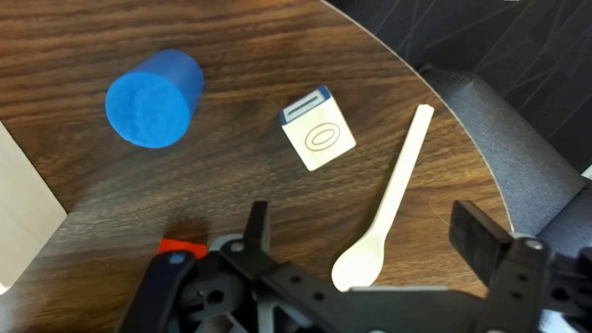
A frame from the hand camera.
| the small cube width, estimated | 1.2 inches. |
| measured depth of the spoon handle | 9.4 inches. |
